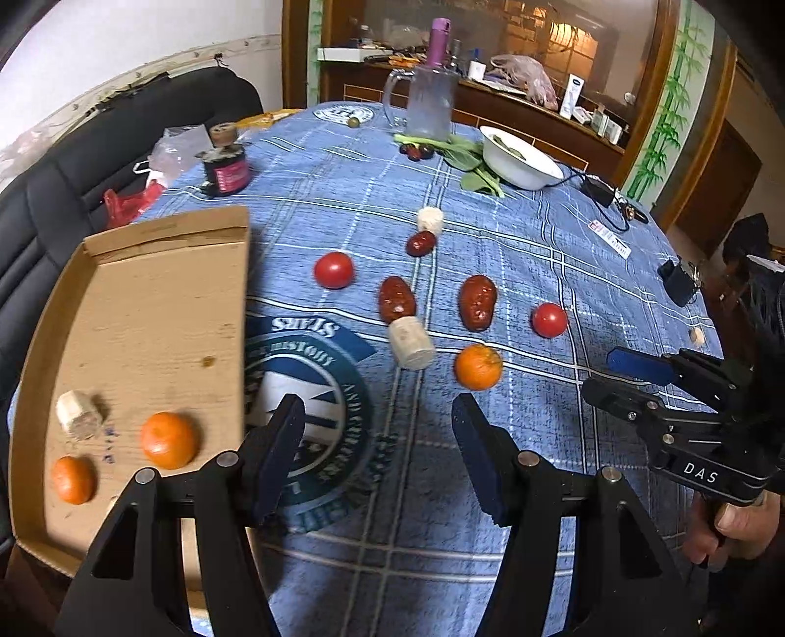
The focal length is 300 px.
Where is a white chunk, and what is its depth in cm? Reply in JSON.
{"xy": [412, 348], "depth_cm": 19.1}
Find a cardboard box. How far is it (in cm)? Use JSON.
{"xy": [140, 326], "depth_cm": 19.2}
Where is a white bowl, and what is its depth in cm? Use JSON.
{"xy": [535, 171], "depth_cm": 35.0}
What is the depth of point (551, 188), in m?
0.43
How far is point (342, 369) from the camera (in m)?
0.20
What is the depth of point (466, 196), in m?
0.34
